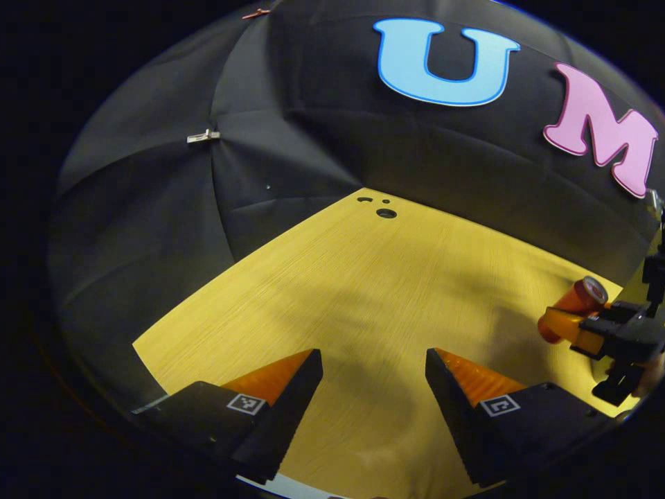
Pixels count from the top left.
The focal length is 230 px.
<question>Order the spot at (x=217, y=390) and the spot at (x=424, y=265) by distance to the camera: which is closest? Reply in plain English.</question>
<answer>That would be the spot at (x=217, y=390).</answer>
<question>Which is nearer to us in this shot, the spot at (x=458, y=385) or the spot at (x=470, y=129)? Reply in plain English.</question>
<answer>The spot at (x=458, y=385) is closer to the camera.</answer>
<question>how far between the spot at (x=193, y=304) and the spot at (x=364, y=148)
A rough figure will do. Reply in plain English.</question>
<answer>It's about 552 millimeters.</answer>
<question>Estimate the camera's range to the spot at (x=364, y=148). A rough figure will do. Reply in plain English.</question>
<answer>Close to 532 millimeters.</answer>
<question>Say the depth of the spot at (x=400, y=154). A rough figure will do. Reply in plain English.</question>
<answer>Close to 497 millimeters.</answer>
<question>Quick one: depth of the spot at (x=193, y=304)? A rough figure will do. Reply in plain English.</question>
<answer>It's roughly 290 millimeters from the lens.</answer>
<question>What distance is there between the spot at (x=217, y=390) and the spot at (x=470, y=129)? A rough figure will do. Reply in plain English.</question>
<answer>Looks like 585 millimeters.</answer>
